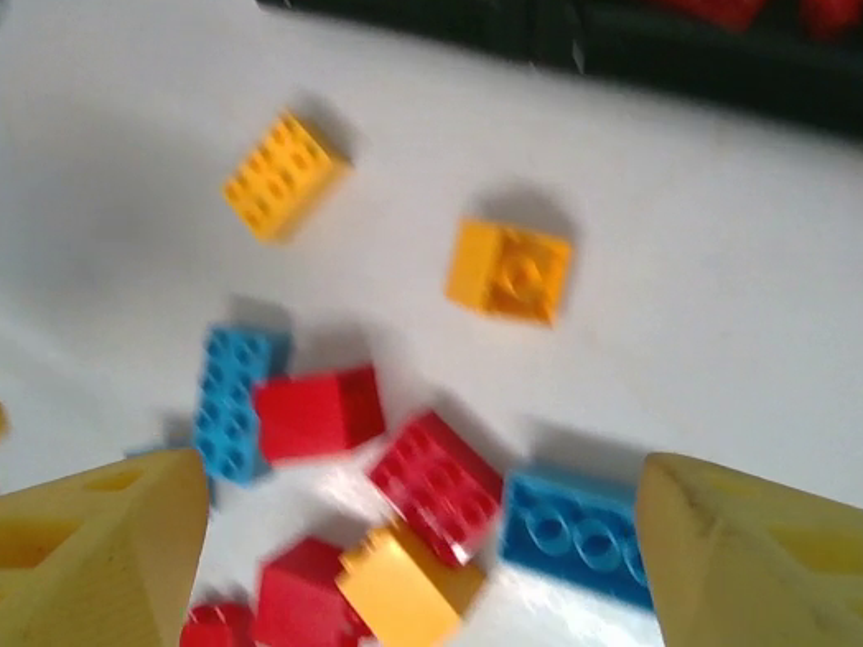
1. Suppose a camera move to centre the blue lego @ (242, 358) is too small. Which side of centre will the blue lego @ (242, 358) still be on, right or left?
left
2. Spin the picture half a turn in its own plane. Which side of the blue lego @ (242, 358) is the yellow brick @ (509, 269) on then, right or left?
left
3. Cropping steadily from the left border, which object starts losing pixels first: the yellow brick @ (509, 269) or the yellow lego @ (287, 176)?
the yellow lego
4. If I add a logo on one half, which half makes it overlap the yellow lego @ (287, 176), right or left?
left
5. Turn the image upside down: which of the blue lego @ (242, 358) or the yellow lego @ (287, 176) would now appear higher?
the blue lego
